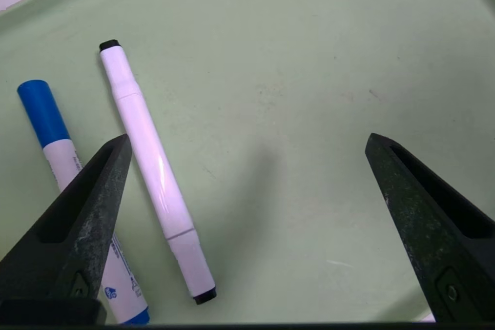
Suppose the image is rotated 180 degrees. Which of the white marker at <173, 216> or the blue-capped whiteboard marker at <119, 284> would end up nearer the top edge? the blue-capped whiteboard marker
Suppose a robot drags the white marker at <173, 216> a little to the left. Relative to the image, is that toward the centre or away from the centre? away from the centre
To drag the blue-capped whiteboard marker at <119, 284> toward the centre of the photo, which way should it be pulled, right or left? right
